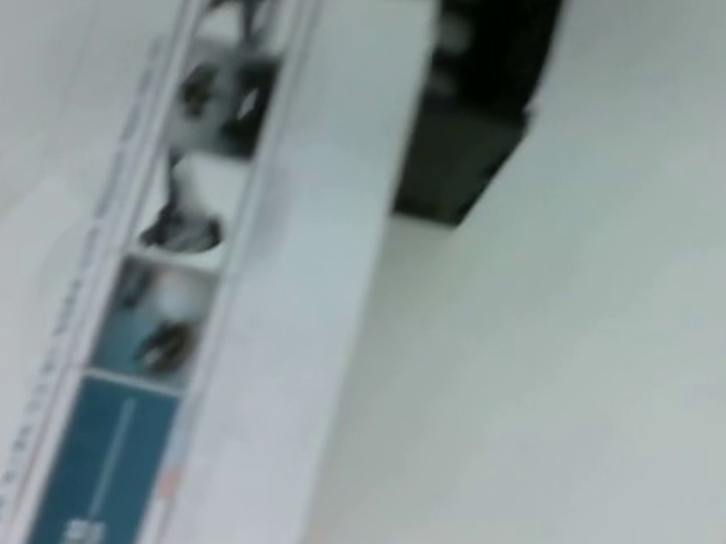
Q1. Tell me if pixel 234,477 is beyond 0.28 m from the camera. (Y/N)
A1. N

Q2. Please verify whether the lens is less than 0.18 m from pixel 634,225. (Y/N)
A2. N

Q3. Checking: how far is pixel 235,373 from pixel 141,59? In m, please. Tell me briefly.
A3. Looks like 0.07 m.

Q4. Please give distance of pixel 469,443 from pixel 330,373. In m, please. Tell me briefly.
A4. About 0.14 m, straight-line.

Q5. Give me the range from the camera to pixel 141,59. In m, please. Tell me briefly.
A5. Roughly 0.24 m.

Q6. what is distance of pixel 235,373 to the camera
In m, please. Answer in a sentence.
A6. Its depth is about 0.22 m.

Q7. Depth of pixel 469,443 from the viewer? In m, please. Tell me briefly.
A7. 0.35 m.

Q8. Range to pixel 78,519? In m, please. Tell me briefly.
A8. About 0.21 m from the camera.

